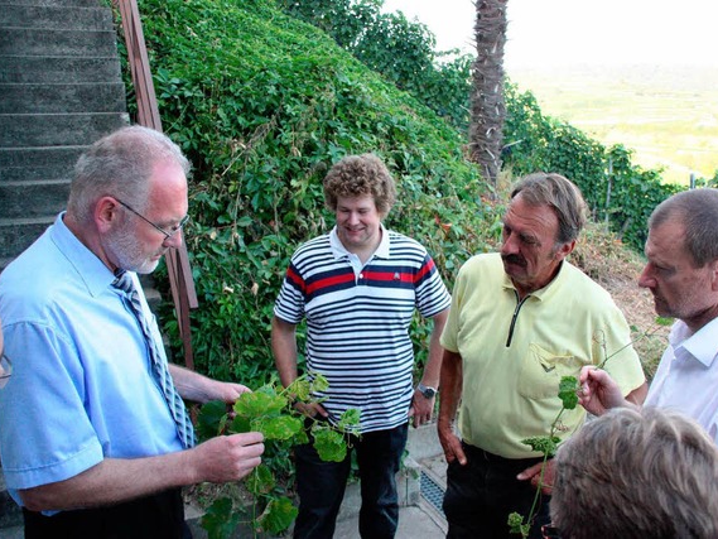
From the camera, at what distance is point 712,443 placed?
1.14 m

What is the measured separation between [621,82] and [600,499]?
31039 mm

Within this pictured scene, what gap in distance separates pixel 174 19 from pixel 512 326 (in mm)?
6504

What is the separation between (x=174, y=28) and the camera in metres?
7.03

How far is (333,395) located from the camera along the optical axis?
9.67 ft

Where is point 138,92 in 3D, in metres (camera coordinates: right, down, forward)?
(-1.67, -1.33, 4.55)

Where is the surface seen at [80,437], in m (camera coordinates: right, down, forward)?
(-0.76, 0.46, 1.65)

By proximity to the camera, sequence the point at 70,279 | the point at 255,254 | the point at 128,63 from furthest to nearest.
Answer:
1. the point at 128,63
2. the point at 255,254
3. the point at 70,279

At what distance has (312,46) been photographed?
8732 mm

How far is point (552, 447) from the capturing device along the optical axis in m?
2.05

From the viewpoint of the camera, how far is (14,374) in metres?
1.62

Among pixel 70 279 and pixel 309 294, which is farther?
pixel 309 294

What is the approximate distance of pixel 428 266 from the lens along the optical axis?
3103mm

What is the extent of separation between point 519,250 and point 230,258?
2500 mm

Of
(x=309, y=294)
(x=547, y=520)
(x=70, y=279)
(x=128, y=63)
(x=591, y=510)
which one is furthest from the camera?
(x=128, y=63)

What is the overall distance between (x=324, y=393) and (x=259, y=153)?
259 centimetres

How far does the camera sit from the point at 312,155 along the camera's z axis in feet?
16.5

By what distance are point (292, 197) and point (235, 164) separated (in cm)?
54

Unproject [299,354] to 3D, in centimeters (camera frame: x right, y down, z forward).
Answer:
(-40, 57, 407)

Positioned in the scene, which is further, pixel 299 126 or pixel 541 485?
pixel 299 126

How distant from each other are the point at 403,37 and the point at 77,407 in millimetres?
11960

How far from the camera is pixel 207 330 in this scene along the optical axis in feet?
13.4
